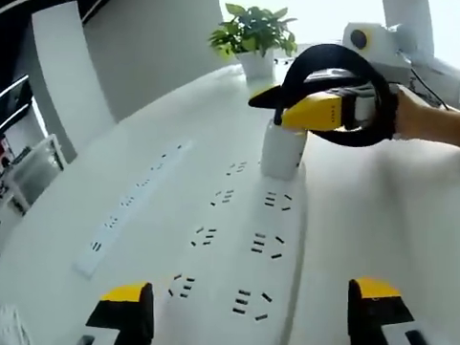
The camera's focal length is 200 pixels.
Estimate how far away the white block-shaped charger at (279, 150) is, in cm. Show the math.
Physical size ≈ 3.4 cm
Endpoints: (263, 146), (300, 157)
Apparent size = √((300 - 263)² + (157 - 146)²) = 39 px
Depth = focal length · physical size / apparent size = 200 · 3.4 / 39 = 17.4 cm
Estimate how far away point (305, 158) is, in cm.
26.1
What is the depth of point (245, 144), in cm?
31.8
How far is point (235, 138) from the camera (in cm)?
34.3
